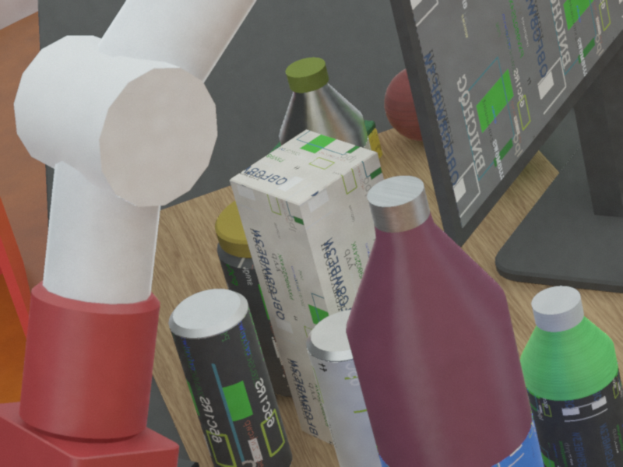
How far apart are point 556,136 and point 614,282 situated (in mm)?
248

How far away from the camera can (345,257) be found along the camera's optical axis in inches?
54.79

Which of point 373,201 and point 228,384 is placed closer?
point 373,201

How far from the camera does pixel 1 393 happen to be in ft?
10.140

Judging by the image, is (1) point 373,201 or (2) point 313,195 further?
(2) point 313,195

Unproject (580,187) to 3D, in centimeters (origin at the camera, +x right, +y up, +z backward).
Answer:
(20.7, 3.5, -167.4)

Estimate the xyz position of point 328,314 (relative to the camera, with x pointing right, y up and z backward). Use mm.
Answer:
(11, -52, -1395)

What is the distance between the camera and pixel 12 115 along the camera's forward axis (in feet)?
12.651

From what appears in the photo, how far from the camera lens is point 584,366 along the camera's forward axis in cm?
132.2

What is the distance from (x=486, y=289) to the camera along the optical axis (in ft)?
3.771

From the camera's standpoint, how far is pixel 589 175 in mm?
1617

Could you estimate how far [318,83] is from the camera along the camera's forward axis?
159.3 centimetres

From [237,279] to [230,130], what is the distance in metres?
0.441

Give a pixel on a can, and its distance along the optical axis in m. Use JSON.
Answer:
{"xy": [229, 380], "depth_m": 1.409}

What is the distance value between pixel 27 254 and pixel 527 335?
1.968 metres

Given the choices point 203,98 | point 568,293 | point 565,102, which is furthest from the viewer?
point 565,102

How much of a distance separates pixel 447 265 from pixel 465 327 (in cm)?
3.3

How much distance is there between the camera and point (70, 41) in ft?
2.857
